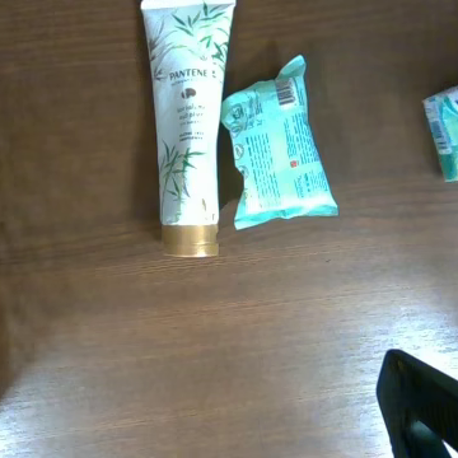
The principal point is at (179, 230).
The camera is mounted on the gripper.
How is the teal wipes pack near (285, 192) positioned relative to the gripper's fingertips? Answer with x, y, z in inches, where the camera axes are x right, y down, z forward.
(3.5, -2.5, 9.4)
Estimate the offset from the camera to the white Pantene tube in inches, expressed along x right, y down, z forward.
(0.3, -6.5, 12.9)
